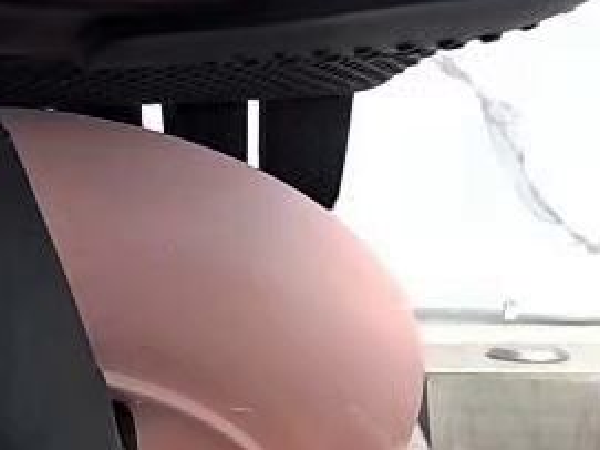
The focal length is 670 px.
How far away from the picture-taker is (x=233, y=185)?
0.345ft

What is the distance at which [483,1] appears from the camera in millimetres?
66

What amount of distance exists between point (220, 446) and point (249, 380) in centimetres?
1.5

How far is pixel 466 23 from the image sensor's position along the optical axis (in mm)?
70

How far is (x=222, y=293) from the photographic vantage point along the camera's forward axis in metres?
0.106

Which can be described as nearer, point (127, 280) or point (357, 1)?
point (357, 1)

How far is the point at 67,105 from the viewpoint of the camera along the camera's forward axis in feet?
0.286

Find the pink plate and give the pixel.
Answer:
(233, 377)

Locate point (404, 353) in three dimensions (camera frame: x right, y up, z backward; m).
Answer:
(0.017, -0.022, -0.124)

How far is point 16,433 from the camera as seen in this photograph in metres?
0.062

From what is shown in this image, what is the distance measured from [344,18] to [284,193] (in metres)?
0.047

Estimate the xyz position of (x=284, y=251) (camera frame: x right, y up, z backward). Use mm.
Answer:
(-3, -4, -108)

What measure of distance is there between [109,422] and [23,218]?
0.031 metres

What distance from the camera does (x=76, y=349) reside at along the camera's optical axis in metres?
0.073

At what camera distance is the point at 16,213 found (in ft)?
0.206

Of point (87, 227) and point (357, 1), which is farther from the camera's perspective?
point (87, 227)

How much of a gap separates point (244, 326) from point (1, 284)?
0.053 metres
